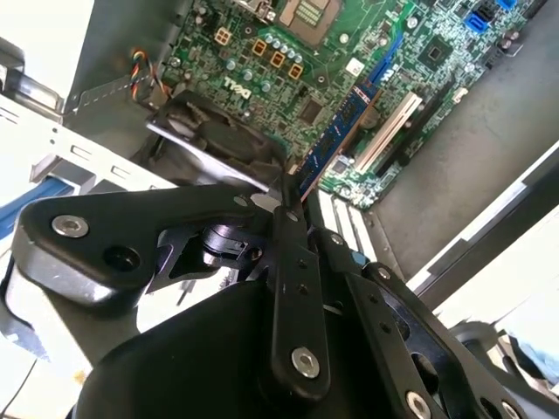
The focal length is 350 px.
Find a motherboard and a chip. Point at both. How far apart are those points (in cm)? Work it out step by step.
Motherboard: pixel (278, 63), depth ≈ 30.0 cm
Chip: pixel (313, 108), depth ≈ 32.2 cm
Offset across the image ≈ 4.7 cm
Depth offset = 32.2 - 30.0 = 2.2 cm
Straight-line distance = √(offset across the image² + depth offset²) = √(4.7² + 2.2²) = 5.2 cm
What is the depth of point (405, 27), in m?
0.287
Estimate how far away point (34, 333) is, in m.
0.073
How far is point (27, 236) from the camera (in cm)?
6.4
